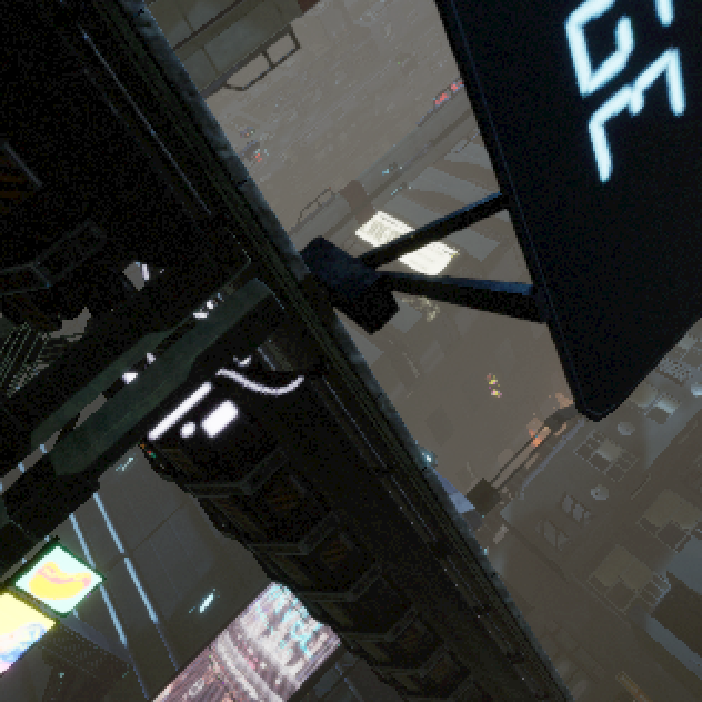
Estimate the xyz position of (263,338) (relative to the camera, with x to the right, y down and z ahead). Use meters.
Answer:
(-0.87, -0.16, 6.95)

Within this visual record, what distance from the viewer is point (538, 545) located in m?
29.4

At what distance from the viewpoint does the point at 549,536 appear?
95.3ft

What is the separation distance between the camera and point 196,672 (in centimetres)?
1933

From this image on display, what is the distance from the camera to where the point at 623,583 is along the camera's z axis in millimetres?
29191

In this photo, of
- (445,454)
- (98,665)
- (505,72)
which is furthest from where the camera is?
(445,454)

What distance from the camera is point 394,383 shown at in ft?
131

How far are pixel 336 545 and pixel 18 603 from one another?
338cm

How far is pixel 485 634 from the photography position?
37.4ft

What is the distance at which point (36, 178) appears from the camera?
15.2 ft

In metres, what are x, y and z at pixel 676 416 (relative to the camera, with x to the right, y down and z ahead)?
(12.78, 2.27, 30.20)

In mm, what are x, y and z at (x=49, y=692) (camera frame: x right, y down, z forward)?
(-7405, 8075, 18667)

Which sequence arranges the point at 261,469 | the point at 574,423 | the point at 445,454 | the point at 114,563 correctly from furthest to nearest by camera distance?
the point at 445,454 > the point at 574,423 > the point at 114,563 > the point at 261,469

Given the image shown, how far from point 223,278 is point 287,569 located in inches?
159

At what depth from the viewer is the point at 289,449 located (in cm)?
802

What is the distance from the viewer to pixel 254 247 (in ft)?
20.2

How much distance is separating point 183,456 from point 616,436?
26.7 m

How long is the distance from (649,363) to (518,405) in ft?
144

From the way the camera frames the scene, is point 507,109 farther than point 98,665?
No

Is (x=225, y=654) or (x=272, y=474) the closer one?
(x=272, y=474)

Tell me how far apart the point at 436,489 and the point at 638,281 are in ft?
10.6

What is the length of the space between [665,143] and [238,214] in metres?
3.13

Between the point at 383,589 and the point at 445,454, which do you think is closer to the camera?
the point at 383,589
